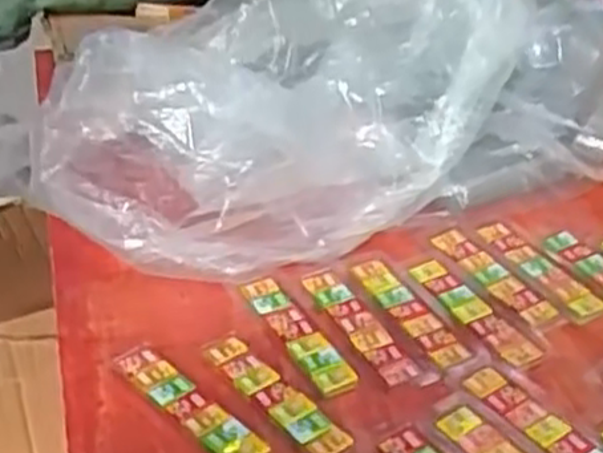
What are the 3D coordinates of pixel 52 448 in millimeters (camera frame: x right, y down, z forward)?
(-216, 193, 799)

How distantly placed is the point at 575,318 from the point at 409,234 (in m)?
0.16

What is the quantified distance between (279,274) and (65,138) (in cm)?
18.8

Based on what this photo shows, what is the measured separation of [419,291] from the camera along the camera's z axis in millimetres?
648

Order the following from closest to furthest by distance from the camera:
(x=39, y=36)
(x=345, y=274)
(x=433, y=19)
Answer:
(x=345, y=274) < (x=433, y=19) < (x=39, y=36)

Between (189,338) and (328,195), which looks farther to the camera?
(328,195)

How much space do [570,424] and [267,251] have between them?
250mm

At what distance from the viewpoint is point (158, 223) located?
647mm

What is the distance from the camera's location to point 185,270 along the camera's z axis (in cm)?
66.0

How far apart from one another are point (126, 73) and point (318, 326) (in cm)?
23.7

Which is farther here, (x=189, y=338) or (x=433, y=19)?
(x=433, y=19)

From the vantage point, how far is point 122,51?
26.42 inches

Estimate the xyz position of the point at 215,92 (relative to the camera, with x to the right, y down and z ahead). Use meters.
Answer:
(-0.065, -0.102, 0.700)

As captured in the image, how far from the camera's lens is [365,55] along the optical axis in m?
0.79

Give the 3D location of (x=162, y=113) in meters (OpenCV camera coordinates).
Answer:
(-0.102, -0.083, 0.680)

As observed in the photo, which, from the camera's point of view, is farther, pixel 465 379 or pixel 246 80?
pixel 246 80

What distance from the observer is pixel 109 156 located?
26.81 inches

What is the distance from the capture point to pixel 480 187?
2.386ft

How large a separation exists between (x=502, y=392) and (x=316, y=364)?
11.7 cm

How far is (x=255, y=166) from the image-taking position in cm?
66.6

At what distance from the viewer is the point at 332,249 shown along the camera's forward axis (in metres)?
0.68

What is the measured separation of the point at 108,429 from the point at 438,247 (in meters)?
0.28

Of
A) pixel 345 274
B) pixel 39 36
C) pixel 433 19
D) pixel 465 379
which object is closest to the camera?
pixel 465 379
